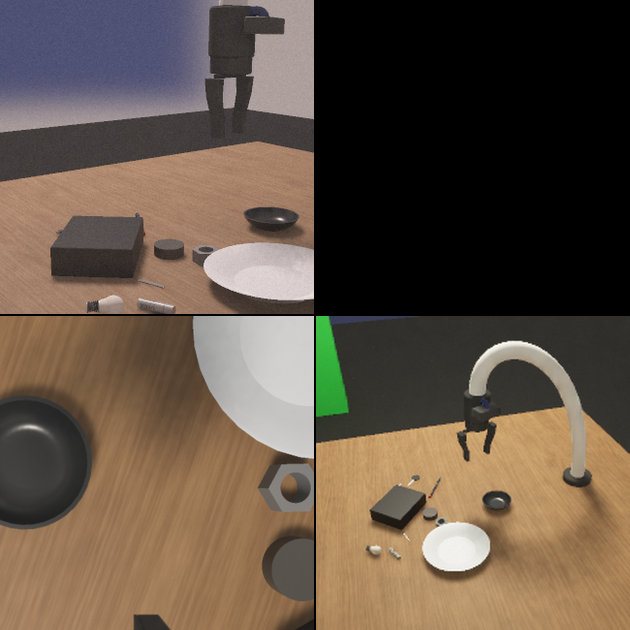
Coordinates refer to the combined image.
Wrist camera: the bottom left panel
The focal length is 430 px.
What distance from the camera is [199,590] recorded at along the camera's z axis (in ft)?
1.022

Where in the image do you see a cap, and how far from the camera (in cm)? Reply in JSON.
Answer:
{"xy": [298, 568], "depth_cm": 31.0}

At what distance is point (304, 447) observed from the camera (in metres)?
0.307

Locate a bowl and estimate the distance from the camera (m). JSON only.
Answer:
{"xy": [25, 462], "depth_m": 0.283}

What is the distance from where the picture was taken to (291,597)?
30.9 cm

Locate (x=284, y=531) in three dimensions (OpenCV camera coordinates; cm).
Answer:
(8.8, 4.2, 32.5)

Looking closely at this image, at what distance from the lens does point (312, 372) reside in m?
0.326

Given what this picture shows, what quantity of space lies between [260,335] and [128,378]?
0.097 m

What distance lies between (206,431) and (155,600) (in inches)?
4.93

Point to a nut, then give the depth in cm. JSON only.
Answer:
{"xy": [303, 488], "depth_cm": 31.9}

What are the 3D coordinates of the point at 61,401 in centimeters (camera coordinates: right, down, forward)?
(-6.6, -5.1, 29.3)

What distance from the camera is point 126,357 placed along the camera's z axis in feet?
0.994

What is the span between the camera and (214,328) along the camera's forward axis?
0.301 metres

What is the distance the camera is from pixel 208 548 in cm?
31.3

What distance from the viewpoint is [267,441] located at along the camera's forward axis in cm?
30.0
